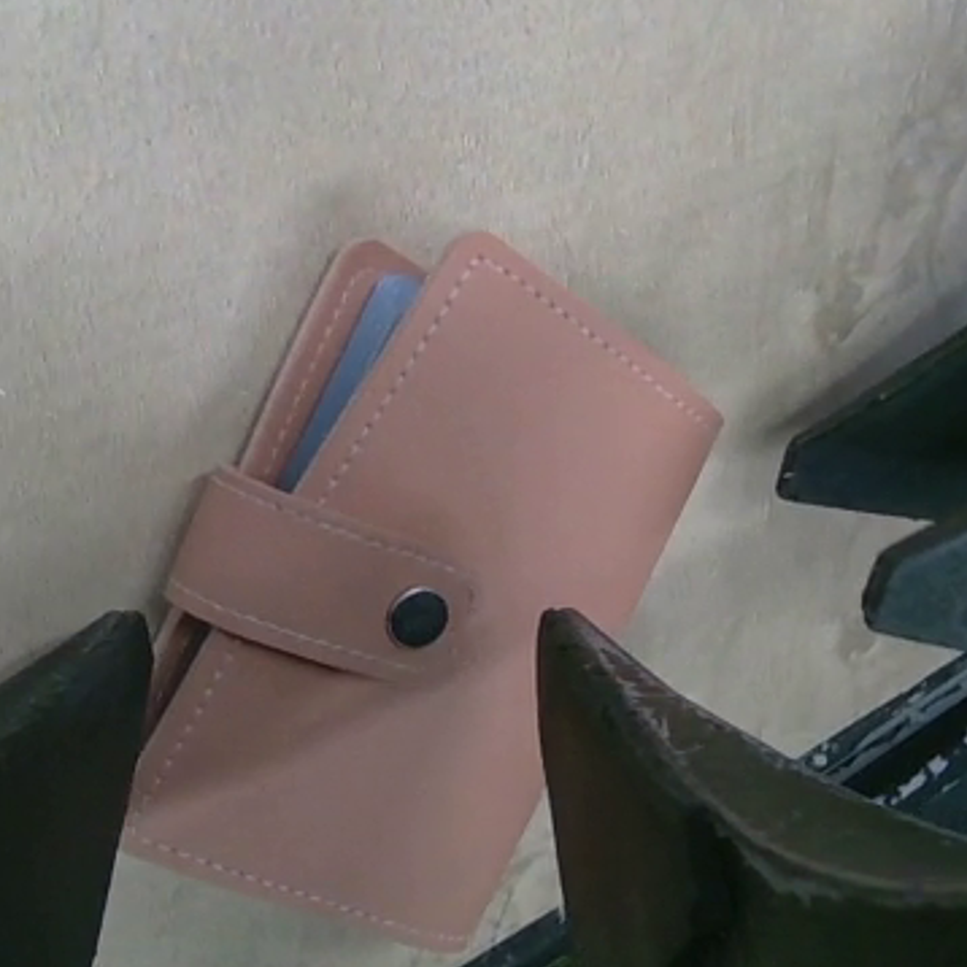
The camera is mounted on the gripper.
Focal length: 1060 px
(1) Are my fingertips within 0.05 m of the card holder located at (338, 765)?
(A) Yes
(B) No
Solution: A
